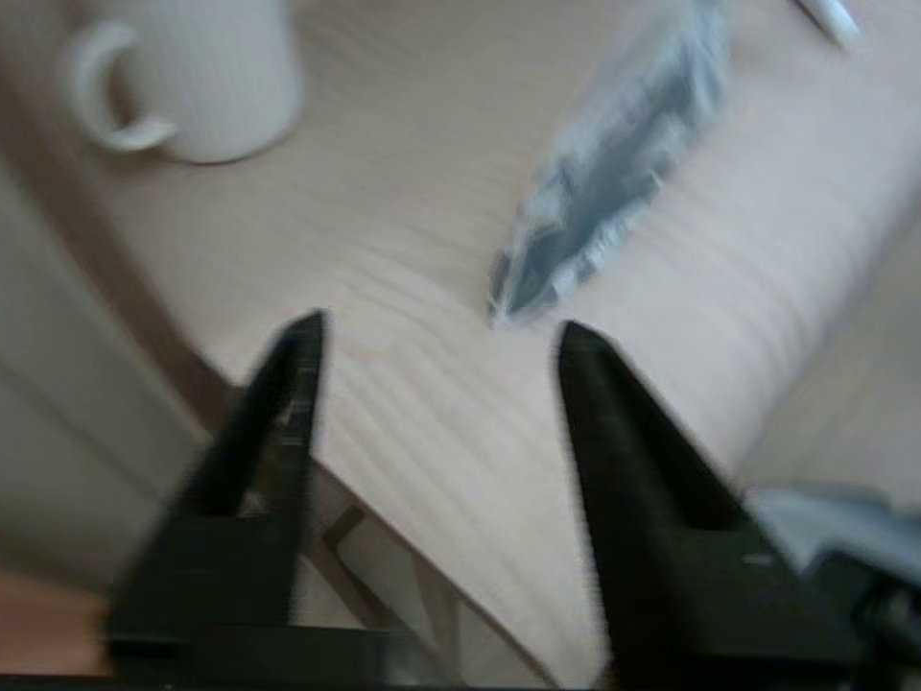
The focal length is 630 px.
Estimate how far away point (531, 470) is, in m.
0.23
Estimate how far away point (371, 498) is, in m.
0.23
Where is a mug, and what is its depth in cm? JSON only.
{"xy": [208, 49], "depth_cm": 28.4}
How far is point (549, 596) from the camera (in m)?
0.21
